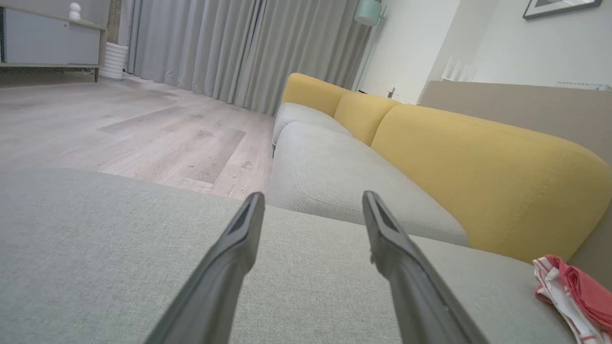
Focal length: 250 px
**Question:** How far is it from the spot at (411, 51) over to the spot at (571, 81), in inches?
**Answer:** 48.8in.

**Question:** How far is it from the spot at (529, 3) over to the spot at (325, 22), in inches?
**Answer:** 95.5in.

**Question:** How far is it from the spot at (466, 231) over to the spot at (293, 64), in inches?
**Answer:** 127.6in.

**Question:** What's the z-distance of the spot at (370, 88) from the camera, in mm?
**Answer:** 2865mm.

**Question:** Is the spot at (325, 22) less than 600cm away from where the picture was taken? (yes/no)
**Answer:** Yes.

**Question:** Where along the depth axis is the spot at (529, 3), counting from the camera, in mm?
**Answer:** 1379mm.

